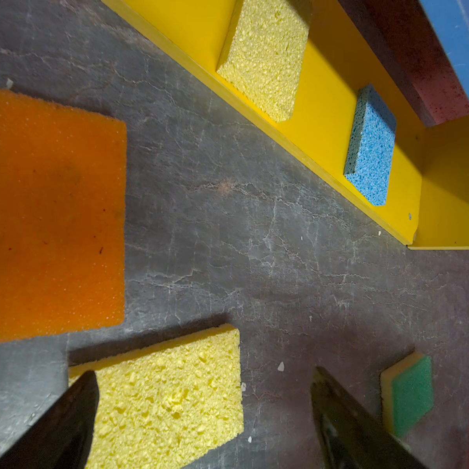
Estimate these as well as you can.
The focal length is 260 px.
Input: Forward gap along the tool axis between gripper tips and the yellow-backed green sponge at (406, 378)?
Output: 17.0 centimetres
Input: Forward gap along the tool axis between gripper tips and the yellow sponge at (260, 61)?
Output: 19.2 centimetres
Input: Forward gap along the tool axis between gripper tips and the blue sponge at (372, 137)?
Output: 27.0 centimetres
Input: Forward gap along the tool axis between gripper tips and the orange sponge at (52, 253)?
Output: 5.6 centimetres
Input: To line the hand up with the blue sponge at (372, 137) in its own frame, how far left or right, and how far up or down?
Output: 20.3 centimetres right, 4.0 centimetres up
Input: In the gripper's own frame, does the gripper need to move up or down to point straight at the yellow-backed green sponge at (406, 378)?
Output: Down
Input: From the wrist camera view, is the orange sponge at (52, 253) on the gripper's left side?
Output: Yes
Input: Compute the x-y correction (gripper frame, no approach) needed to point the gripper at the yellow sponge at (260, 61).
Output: 4.6 centimetres right, 10.8 centimetres up
